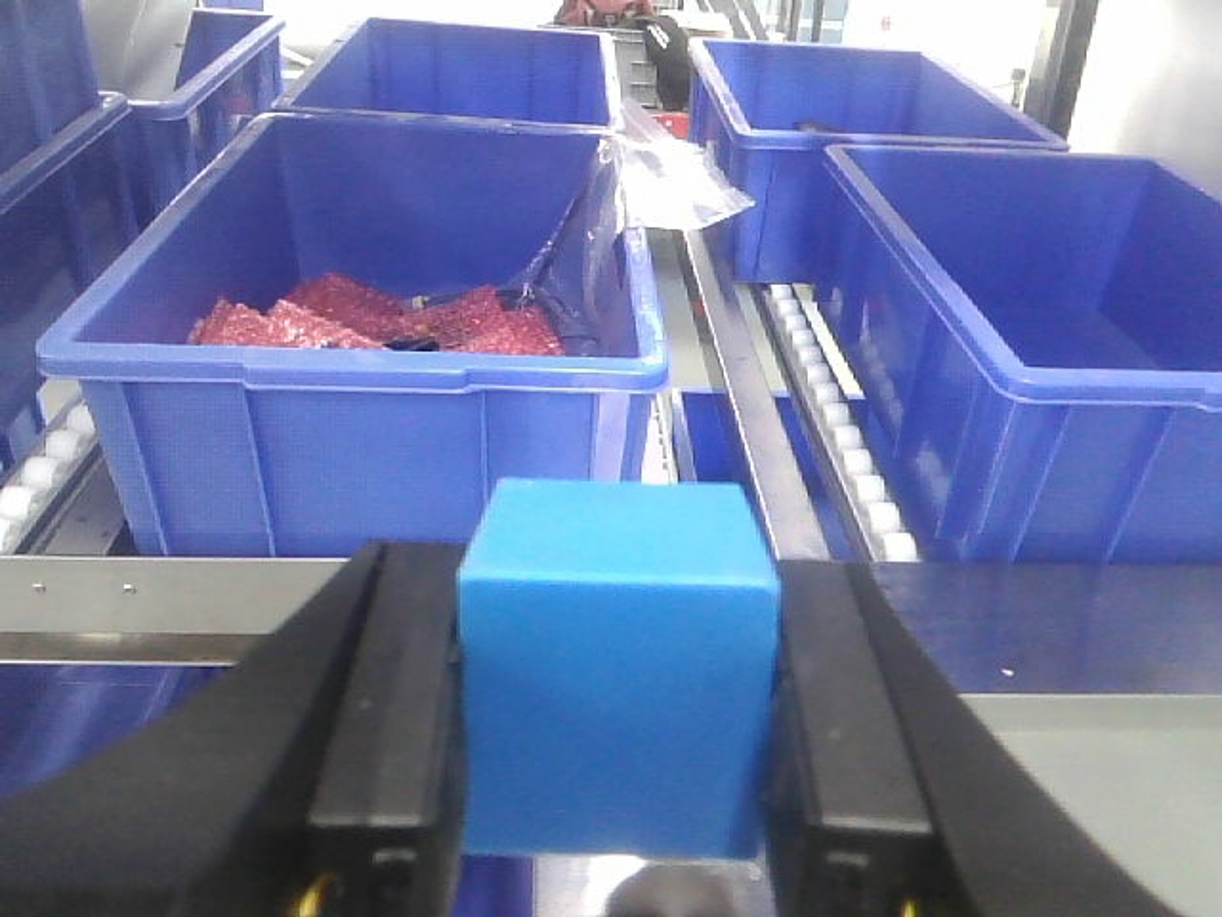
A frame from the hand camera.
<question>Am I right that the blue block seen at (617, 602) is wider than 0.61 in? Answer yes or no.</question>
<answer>Yes</answer>
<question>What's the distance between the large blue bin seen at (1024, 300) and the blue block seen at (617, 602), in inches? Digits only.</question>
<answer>41.1</answer>
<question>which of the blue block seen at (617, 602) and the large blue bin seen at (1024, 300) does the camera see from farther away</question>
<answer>large blue bin</answer>
